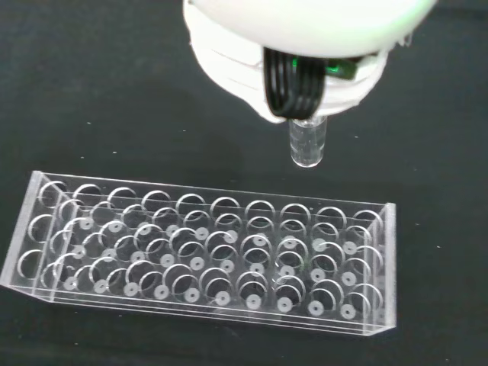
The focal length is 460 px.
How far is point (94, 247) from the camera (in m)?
0.38
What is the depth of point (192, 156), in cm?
41.0
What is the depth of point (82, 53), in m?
0.45
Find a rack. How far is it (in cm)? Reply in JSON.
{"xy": [207, 252], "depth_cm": 37.4}
